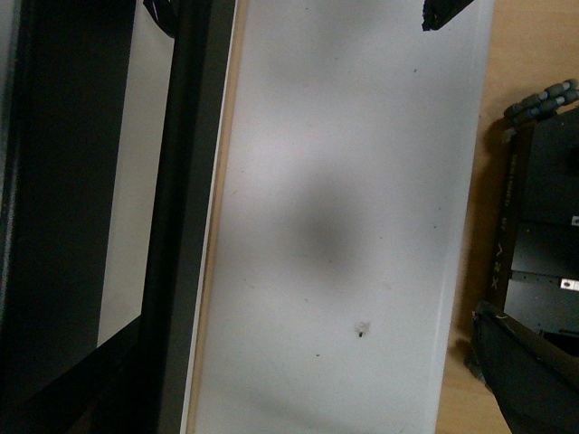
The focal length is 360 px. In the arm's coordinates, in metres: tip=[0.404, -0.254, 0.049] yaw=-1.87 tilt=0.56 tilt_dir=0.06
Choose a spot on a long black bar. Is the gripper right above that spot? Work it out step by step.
Long black bar: at (192, 181)
Where the gripper would land: (344, 254)
Gap right in the image ≈ -0.024 m
Gap up in the image ≈ 0.029 m
Image right, in the arm's axes = (cos(yaw), sin(yaw)) = (cos(-1.87), sin(-1.87)) = (-0.295, -0.956)
Image up, in the arm's axes = (-sin(yaw), cos(yaw)) = (0.956, -0.295)
Move = gap right · image right + gap up · image up = -0.024 · (-0.295, -0.956) + 0.029 · (0.956, -0.295) = (0.035, 0.014) m
Target = tip + move = (0.404, -0.254) + (0.035, 0.014) = (0.439, -0.240) m
Length of the move = √(0.035² + 0.014²) = 0.038 m
Lined up (within 0.02 m)? 0.038 ≥ 0.02, so no
